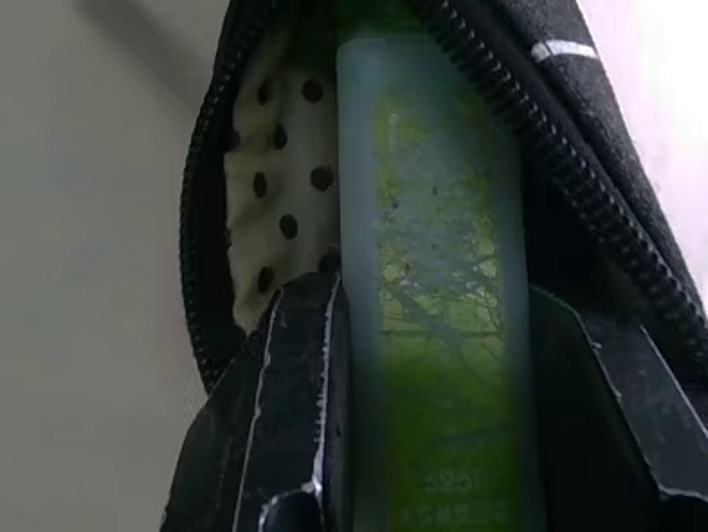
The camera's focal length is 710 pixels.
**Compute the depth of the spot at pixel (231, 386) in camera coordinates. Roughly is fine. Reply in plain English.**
It's about 69 mm away.

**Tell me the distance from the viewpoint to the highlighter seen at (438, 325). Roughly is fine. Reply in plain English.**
85 mm.

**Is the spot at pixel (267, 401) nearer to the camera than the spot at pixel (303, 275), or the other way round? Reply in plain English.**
That would be the spot at pixel (267, 401).

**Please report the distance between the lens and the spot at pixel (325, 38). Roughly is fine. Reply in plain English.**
I'd say 98 mm.

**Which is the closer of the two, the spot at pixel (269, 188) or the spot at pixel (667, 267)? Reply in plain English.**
The spot at pixel (667, 267) is closer to the camera.

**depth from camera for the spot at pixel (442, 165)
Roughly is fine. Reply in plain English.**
Depth: 89 mm.

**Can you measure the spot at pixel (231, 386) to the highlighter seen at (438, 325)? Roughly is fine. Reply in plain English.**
About 27 mm apart.

